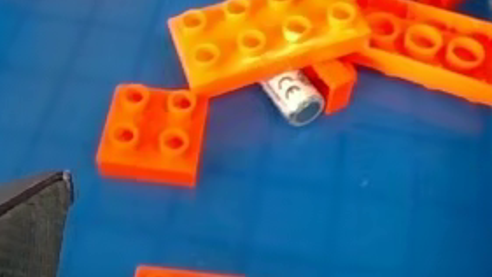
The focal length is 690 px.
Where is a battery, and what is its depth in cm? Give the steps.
Location: (291, 97)
Endpoints: (280, 76), (312, 120)
Apparent span = sqrt((312 - 280)^2 + (120 - 76)^2) = 54 px
True span: about 1.8 cm
Depth = focal length * true span / apparent span = 690 * 1.8 / 54 = 23.0 cm
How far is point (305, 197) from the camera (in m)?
0.210
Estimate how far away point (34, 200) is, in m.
0.089
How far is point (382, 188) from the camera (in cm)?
21.3
